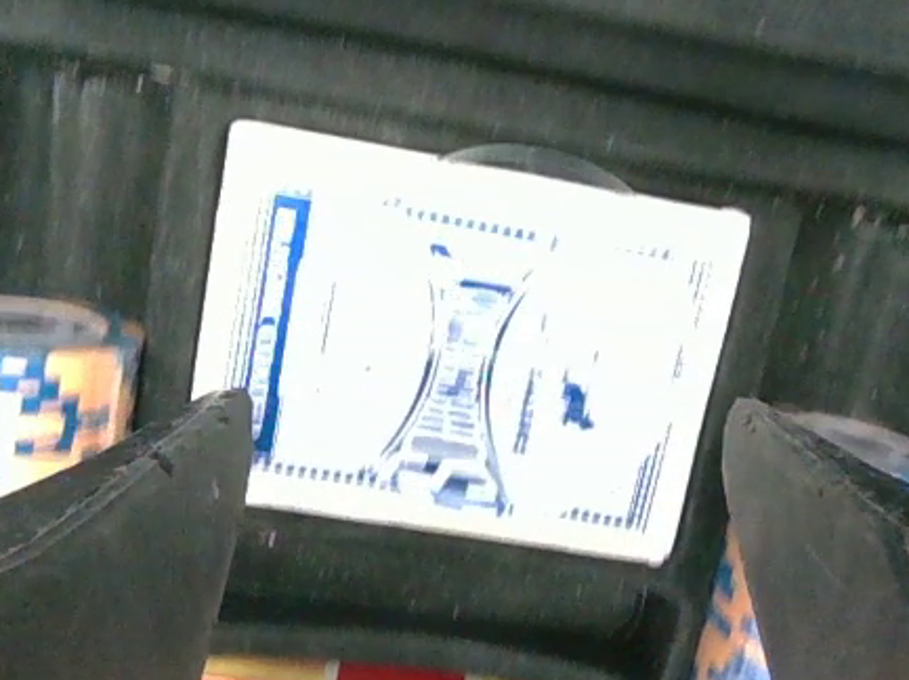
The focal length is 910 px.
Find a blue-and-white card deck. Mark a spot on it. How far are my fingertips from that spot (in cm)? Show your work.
Where the fingertips would meet: pixel (483, 417), depth ≈ 14.9 cm
Blue-and-white card deck: pixel (467, 320), depth ≈ 15.8 cm
Ahead = object depth - fingertip depth = 15.8 - 14.9 = 0.9 cm
Right of the fingertips ≈ -0.3 cm
Down from the fingertips ≈ -1.6 cm
Distance = √(ahead² + right² + down²) = √(0.9² + (-0.3)² + (-1.6)²) = 1.9 cm
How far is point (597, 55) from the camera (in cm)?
12.7
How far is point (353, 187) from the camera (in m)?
0.152
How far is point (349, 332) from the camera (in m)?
0.157
